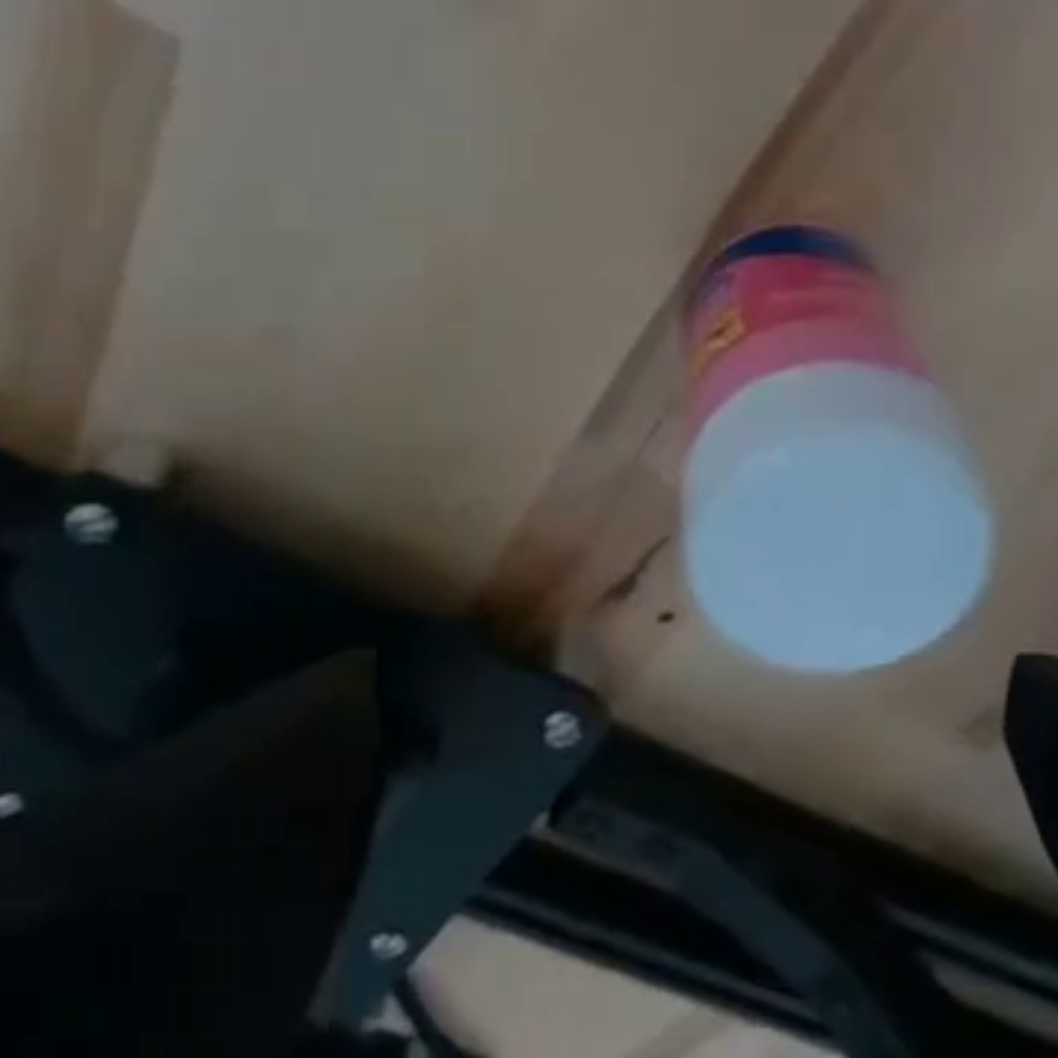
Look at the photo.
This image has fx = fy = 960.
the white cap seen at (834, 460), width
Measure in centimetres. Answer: 3.7
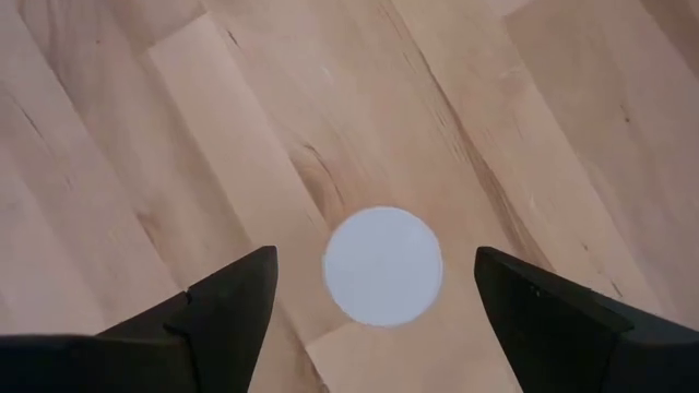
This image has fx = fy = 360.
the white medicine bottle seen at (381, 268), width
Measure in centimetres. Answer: 4.5
